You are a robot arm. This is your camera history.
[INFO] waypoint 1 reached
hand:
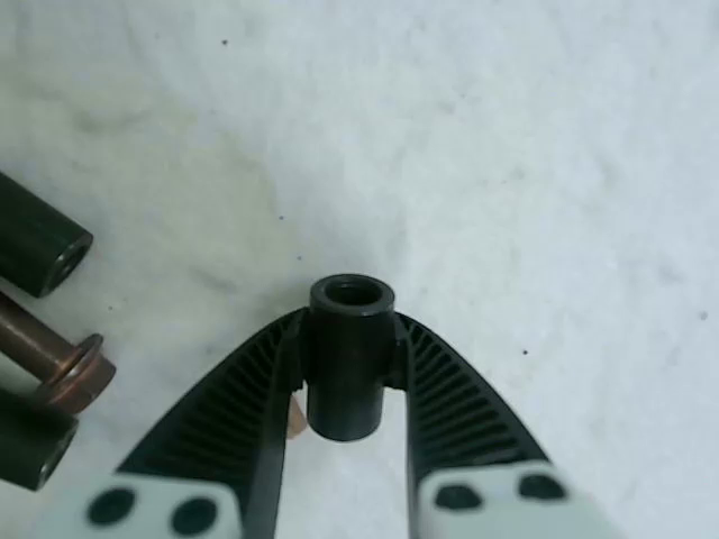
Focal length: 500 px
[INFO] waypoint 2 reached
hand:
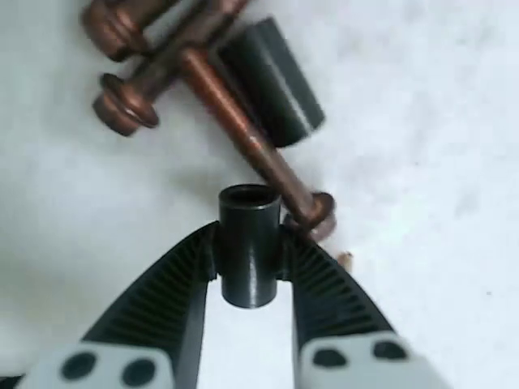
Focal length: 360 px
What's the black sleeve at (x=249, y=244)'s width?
0.9 inches
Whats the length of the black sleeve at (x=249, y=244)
1.6 inches
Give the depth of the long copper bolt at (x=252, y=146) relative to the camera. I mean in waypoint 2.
4.5 inches
